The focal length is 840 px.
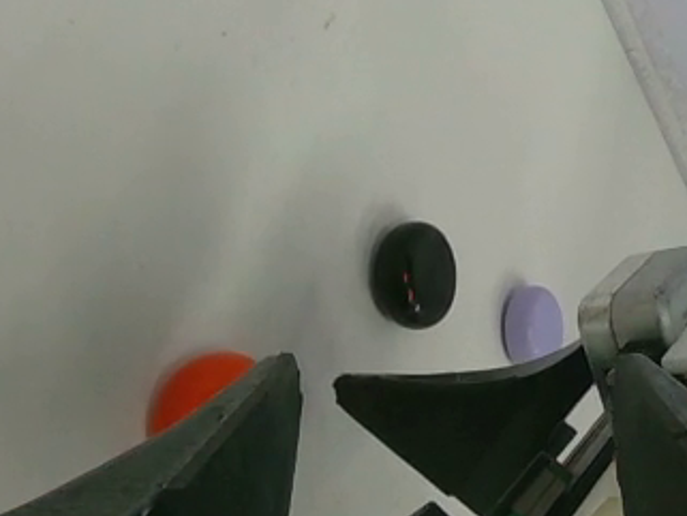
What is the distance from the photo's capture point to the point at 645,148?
0.68 m

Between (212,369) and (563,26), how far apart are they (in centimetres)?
38.2

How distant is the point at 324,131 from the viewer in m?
0.35

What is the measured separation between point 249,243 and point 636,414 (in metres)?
0.21

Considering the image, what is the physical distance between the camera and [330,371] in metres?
0.35

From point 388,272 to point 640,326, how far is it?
0.642 feet

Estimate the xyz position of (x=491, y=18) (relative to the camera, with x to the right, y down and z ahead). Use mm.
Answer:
(85, -138, 475)

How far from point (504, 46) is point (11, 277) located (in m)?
0.33

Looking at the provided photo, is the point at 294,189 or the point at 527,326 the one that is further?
the point at 527,326

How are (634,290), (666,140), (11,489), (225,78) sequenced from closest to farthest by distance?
(634,290) < (11,489) < (225,78) < (666,140)

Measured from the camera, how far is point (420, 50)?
0.41 metres

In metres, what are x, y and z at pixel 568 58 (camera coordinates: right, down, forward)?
(0.155, -0.137, 0.561)

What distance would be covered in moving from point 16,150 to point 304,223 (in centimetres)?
12.0

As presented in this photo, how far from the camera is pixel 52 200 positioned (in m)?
0.26

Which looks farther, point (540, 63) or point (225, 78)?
point (540, 63)

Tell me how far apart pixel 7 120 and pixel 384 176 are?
0.18 metres

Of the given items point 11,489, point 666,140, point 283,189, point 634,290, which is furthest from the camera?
point 666,140

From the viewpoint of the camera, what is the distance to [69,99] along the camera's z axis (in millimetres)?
262

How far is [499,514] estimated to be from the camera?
0.664 feet

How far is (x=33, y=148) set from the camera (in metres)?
0.25

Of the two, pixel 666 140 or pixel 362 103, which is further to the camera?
pixel 666 140

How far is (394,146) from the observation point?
1.288 feet

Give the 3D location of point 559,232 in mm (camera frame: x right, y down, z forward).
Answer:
(141, -17, 532)
